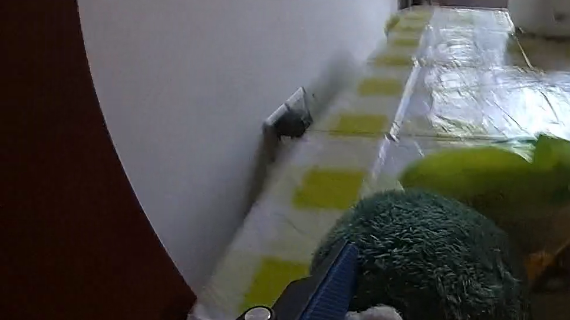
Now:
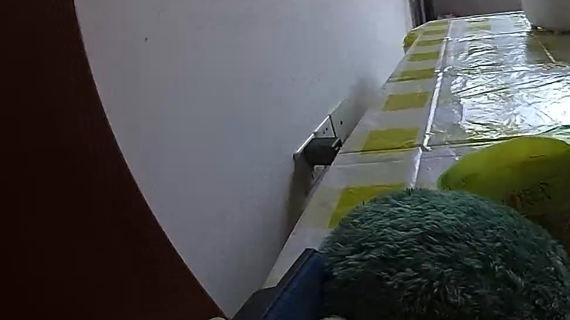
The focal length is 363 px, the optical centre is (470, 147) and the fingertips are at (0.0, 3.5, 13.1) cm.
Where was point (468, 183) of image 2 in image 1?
[429, 182]
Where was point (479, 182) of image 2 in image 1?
[439, 183]
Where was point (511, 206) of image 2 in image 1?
[474, 208]
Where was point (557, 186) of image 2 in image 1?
[511, 196]
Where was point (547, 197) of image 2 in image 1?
[500, 206]
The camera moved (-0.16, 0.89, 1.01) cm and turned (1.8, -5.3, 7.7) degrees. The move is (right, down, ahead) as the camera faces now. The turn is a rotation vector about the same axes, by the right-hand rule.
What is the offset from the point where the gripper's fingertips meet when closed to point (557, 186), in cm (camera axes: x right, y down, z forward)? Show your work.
In image 1: (511, 196)
Lens distortion: small
Corrected for the turn = (511, 196) rotated by (-1.8, 5.3, -7.7) degrees = (553, 200)
Disparity in y = 200 - 186 = 14 px
Pixels from centre = 200 - 147 = 53 px
Depth = (focal length * move down - pixels from centre * move ahead) / disparity = (363 * 0.89 - 53 * 1.01) / 14 = (323.07 - 53.53) / 14 = 269.54 / 14 = 19.3 cm
Right of the camera ≈ 4.8 cm
Down from the camera ≈ 2.1 cm
Offset = (right, down, depth) - fingertips = (4.8, 2.1, 19.3) - (0.0, 3.5, 13.1) = (4.8, -1.4, 6.2) cm
Between the fingers? no
